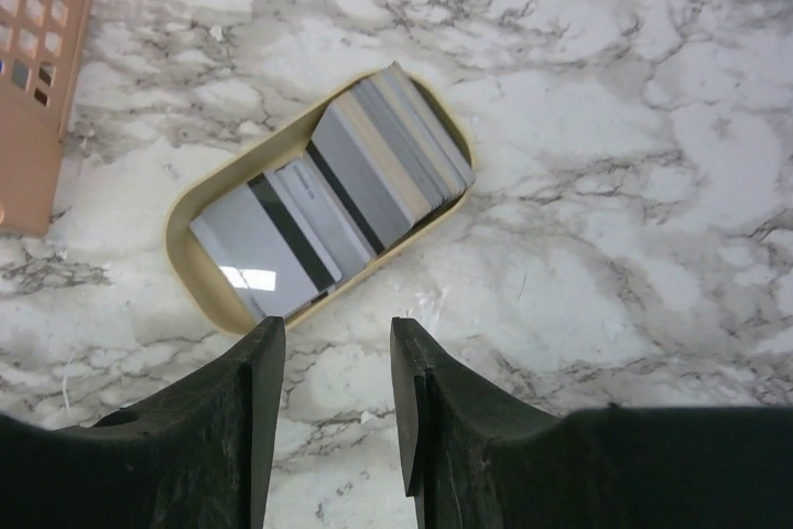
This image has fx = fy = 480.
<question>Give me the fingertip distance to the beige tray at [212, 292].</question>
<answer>7.2 in</answer>
